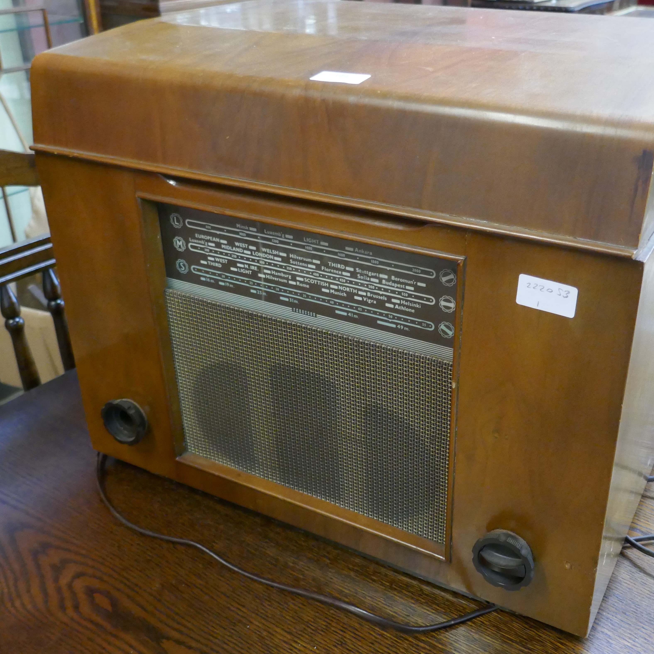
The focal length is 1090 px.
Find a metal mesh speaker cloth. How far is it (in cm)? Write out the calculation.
Location: (315, 411)
Opposite edges: (172, 339), (446, 475)
Size in the image = √((446 - 172)² + (475 - 339)²) = 306 px
Actual size ≈ 25.5 cm
Distance from the camera = focal length · actual size / size in the image = 1090 · 25.5 / 306 = 90.8 cm
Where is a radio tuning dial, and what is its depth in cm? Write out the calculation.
Location: (504, 559)
Opposite edges: (479, 539), (530, 582)
Size in the image = √((530 - 479)² + (582 - 539)²) = 67 px
Actual size ≈ 5.2 cm
Distance from the camera = focal length · actual size / size in the image = 1090 · 5.2 / 67 = 84.6 cm
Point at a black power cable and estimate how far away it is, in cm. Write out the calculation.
Location: (277, 586)
Opposite edges: (99, 493), (486, 613)
Size in the image = √((486 - 99)² + (613 - 493)²) = 405 px
Actual size ≈ 33.2 cm
Distance from the camera = focal length · actual size / size in the image = 1090 · 33.2 / 405 = 89.4 cm
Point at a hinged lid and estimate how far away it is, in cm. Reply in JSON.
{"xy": [414, 111], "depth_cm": 75.5}
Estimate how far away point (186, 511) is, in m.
0.998
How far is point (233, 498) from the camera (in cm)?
98.7
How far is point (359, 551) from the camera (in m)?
0.944
